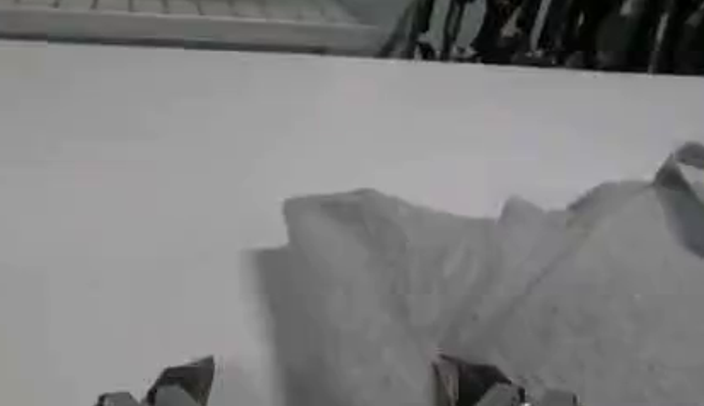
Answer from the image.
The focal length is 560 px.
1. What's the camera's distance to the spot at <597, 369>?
25.1 centimetres
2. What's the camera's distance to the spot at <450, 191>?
39.9 centimetres
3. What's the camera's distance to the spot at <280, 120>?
45.5 centimetres
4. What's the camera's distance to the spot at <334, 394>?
22.1 centimetres
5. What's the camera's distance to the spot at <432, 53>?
123.7 centimetres
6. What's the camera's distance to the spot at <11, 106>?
39.6 centimetres
